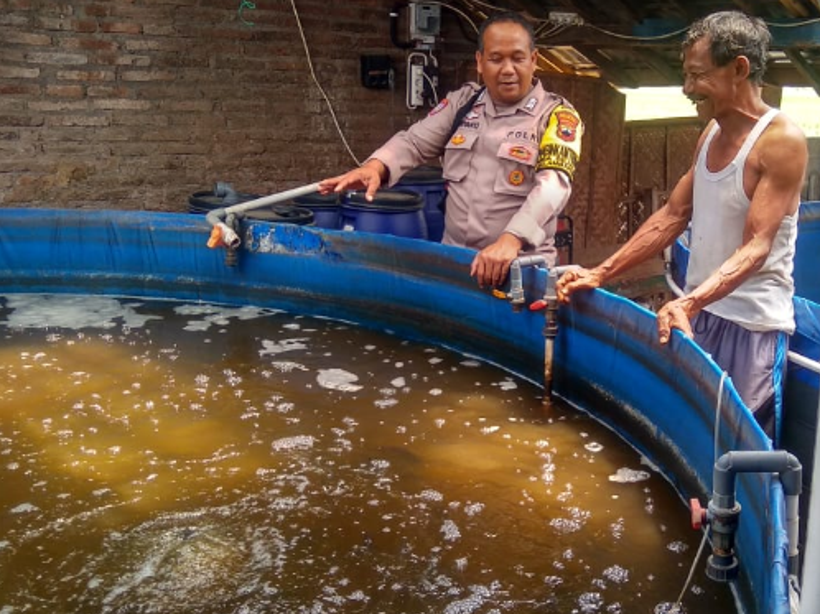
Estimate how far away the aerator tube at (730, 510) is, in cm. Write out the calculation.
Endpoints: (730, 451), (730, 580)
Actual span ≈ 26.6 cm
Span in pixels = 580 − 451 = 129 px
Focal length ≈ 900 px
Depth = focal length × actual span ÷ span in pixels = 900 × 26.6 ÷ 129 = 185.6 cm
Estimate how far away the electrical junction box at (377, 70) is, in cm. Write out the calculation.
Endpoints: (377, 54), (377, 90)
Actual span ≈ 30.4 cm
Span in pixels = 90 − 54 = 36 px
Depth = focal length × actual span ÷ span in pixels = 900 × 30.4 ÷ 36 = 760.0 cm
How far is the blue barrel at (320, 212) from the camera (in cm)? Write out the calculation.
Endpoints: (292, 202), (339, 202)
Actual span ≈ 30.9 cm
Span in pixels = 339 − 292 = 47 px
Depth = focal length × actual span ÷ span in pixels = 900 × 30.9 ÷ 47 = 591.7 cm
